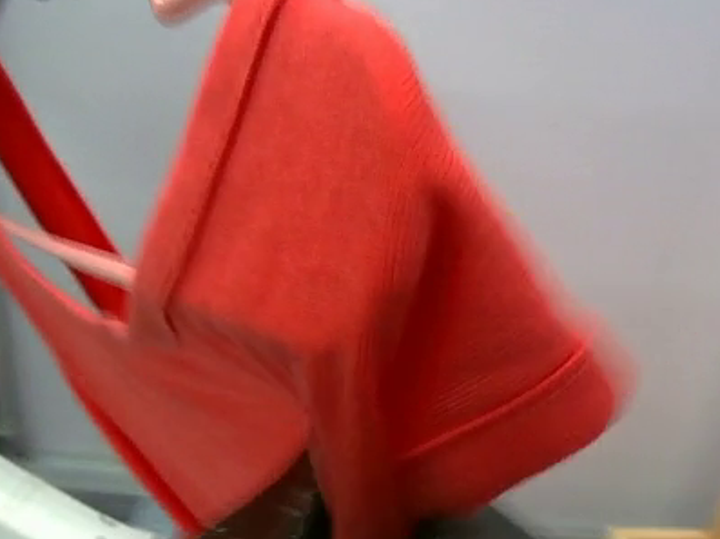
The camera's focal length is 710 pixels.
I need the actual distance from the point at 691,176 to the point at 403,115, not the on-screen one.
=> 0.66m.
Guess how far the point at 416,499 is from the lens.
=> 0.11m.
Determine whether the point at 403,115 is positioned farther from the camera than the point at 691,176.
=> No.
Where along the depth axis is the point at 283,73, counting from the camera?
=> 0.11m.
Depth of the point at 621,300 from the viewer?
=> 0.72m.
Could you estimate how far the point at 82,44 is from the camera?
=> 0.65m.
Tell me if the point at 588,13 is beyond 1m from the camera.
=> No.
